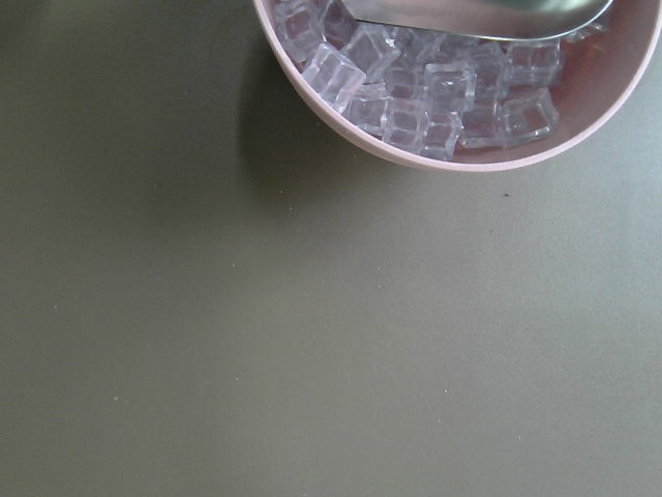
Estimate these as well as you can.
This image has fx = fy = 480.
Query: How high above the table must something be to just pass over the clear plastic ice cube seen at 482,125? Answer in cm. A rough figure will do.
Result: about 6 centimeters
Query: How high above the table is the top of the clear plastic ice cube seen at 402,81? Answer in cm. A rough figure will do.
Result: about 6 centimeters
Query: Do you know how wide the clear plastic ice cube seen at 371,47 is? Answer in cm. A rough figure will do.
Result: about 2 centimeters
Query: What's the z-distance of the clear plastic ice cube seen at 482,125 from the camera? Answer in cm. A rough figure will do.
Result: about 26 centimeters
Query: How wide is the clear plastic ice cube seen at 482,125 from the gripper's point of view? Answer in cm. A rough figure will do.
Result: about 2 centimeters
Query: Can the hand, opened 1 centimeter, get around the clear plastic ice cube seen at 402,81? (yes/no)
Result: no
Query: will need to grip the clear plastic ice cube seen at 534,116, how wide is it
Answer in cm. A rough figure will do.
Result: about 3 centimeters
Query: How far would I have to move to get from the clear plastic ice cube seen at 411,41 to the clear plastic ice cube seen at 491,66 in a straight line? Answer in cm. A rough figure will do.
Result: about 5 centimeters
